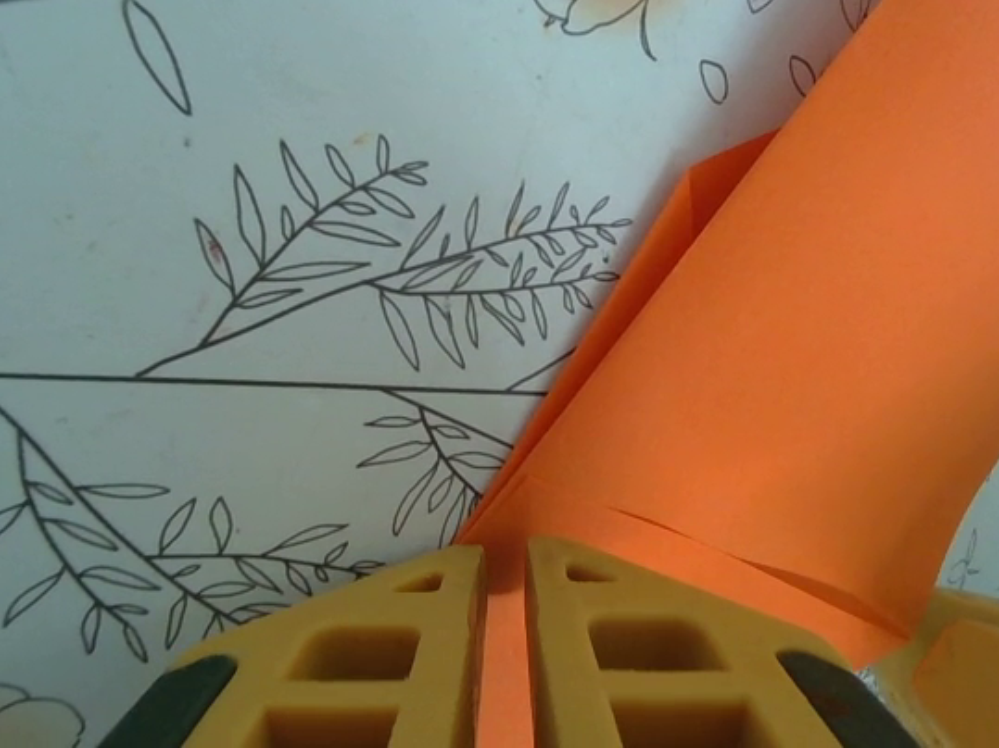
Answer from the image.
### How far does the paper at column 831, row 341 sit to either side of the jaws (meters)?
right by 0.048 m

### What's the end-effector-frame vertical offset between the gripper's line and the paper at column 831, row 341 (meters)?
up by 0.021 m

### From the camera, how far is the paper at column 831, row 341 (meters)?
about 0.107 m

